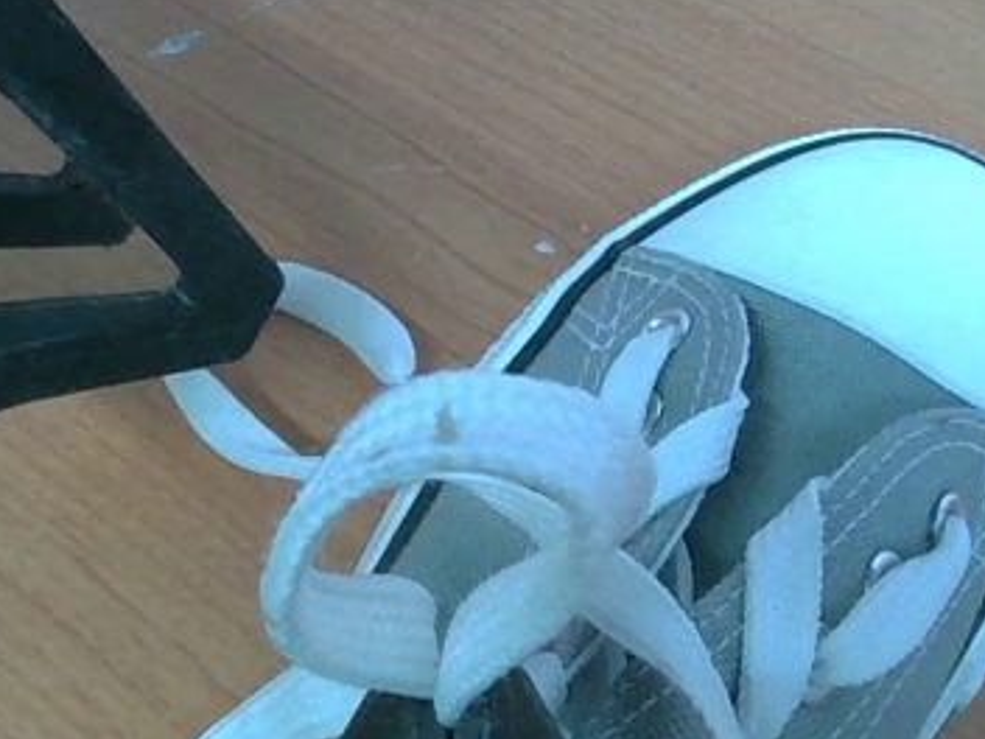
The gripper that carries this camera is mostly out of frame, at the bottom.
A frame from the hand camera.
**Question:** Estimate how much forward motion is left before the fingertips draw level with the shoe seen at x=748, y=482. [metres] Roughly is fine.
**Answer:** 0.05 m

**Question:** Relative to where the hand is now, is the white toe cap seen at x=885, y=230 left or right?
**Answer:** right

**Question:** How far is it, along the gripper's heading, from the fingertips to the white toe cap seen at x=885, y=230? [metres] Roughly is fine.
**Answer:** 0.09 m

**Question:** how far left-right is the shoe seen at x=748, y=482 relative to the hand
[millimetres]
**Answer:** right by 39 mm

